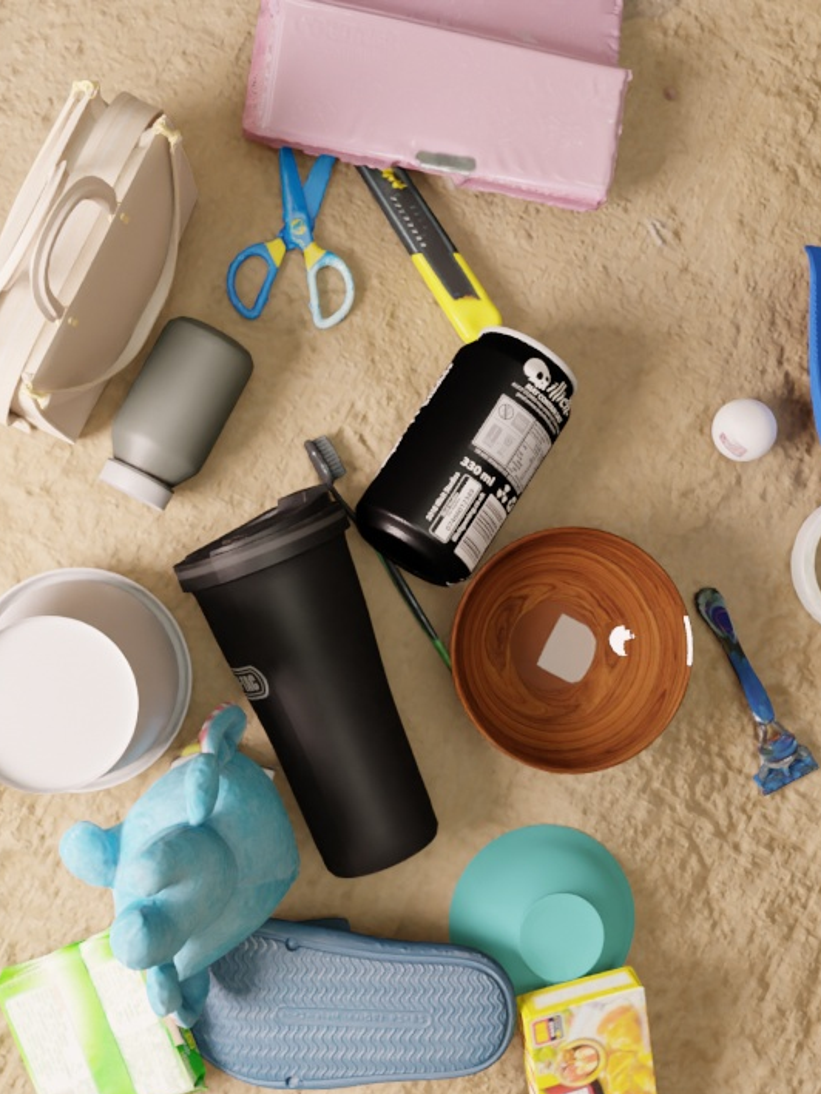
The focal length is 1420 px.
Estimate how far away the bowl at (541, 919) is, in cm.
87.8
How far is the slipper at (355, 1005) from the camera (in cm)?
85.3
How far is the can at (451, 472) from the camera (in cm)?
85.4
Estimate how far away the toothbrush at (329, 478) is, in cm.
88.5
